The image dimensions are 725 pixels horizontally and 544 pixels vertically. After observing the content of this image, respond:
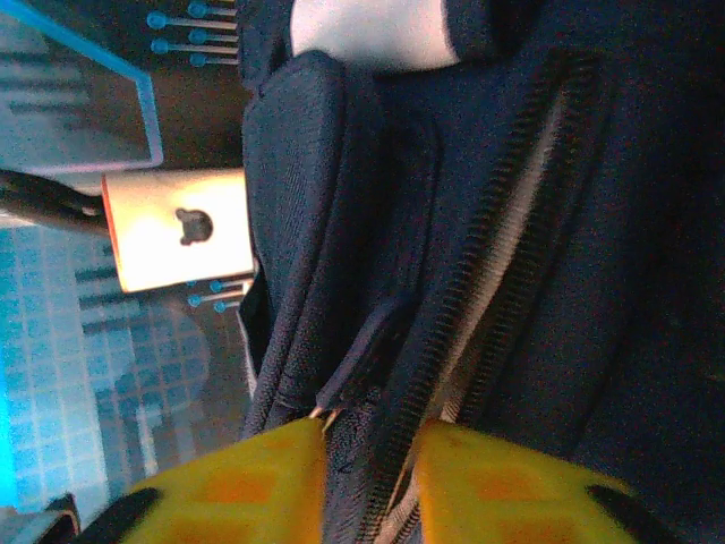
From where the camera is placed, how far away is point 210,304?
77.0 centimetres

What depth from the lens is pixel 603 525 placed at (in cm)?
5.4

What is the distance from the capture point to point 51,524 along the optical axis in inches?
6.15

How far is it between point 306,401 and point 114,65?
536mm

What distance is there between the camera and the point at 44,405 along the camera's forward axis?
65.8cm

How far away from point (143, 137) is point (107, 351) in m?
0.340

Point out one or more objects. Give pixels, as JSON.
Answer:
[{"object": "zip teeth", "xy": [467, 263]}]

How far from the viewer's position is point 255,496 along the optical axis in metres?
0.066

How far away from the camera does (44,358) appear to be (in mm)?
671

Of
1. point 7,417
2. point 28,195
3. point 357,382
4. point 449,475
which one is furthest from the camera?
point 7,417

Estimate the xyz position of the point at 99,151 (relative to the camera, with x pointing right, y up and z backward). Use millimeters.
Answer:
(-382, 181, -634)

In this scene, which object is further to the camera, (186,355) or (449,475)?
(186,355)

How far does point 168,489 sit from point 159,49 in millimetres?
533

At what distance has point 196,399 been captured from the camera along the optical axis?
730 mm

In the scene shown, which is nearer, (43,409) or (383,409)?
(383,409)

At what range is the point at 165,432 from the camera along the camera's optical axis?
2.312 feet

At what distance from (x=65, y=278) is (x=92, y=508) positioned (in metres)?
0.354

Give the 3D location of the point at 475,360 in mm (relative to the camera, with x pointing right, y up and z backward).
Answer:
(21, -16, -83)
